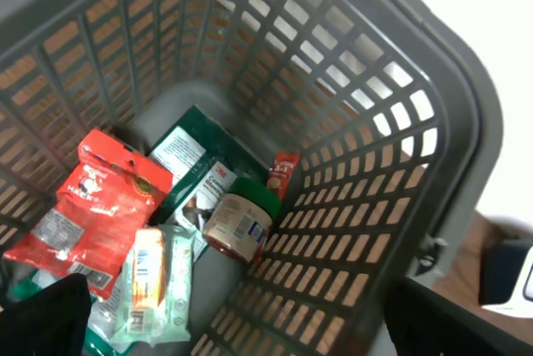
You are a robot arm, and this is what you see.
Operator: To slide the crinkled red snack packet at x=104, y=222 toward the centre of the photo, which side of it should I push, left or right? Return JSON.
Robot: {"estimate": "left"}
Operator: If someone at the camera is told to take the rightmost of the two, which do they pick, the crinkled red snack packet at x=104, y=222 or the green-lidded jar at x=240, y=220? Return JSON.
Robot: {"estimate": "the green-lidded jar"}
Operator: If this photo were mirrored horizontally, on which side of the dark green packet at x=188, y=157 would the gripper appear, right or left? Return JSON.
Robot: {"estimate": "left"}
